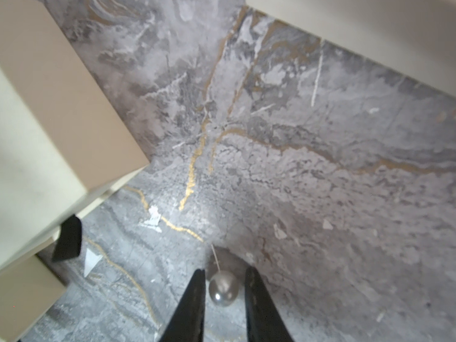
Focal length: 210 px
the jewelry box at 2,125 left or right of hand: left
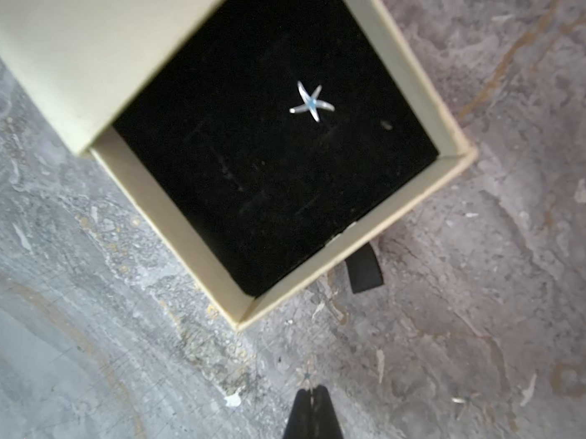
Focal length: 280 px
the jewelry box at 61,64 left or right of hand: left
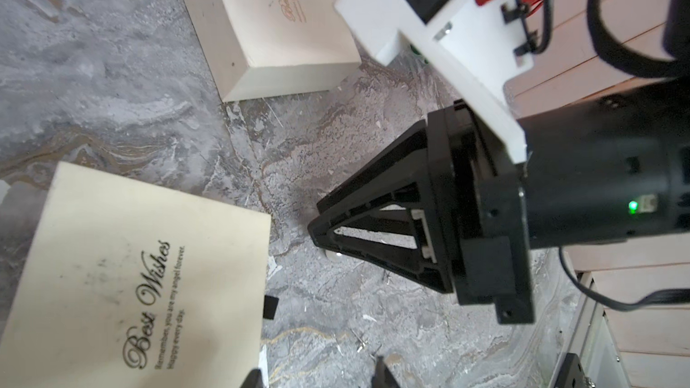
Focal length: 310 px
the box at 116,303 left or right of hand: left
